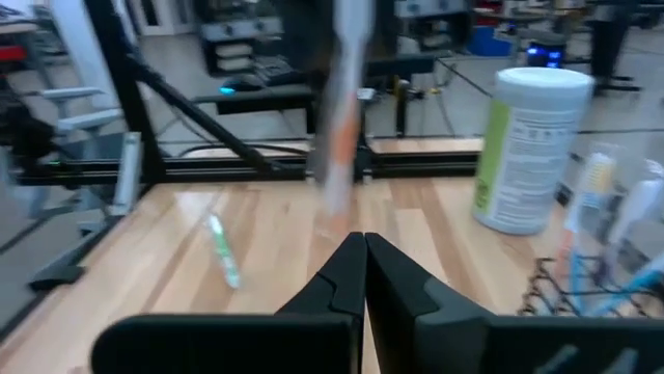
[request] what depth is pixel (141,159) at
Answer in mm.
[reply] Approximately 625 mm.
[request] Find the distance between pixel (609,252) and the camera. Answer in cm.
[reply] About 26.1 cm.
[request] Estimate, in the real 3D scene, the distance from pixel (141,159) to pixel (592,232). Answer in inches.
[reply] Around 26.6 in.
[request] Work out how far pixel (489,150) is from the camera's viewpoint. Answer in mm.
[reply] 460 mm or so.
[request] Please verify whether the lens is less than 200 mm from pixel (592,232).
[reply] no
